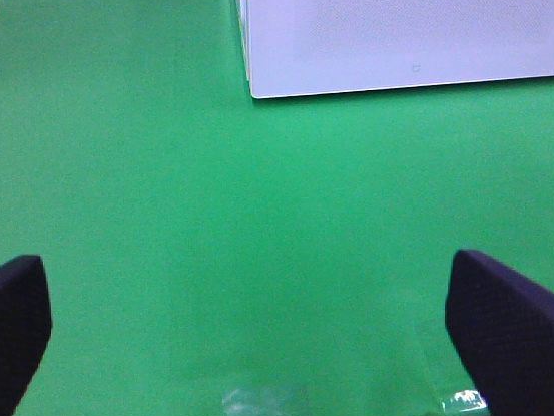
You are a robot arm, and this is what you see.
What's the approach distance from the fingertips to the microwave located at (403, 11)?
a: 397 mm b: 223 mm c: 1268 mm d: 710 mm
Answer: a
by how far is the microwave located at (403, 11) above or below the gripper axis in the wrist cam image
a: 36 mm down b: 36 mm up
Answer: b
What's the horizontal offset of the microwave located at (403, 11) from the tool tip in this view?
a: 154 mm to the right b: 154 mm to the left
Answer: a
